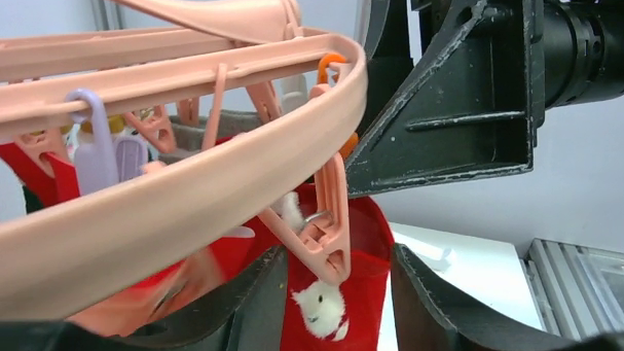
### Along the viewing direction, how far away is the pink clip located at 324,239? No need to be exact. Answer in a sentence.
It's about 148mm away.

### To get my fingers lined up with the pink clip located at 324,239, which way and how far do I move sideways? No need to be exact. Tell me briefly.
Something like 5mm to the left.

